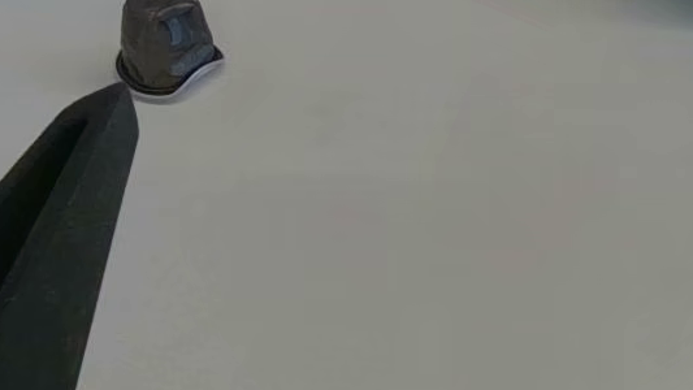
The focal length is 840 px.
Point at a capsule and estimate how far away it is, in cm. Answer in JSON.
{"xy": [168, 38], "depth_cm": 27.0}
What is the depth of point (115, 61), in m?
0.288
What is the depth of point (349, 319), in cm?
21.8
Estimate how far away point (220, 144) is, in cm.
26.4
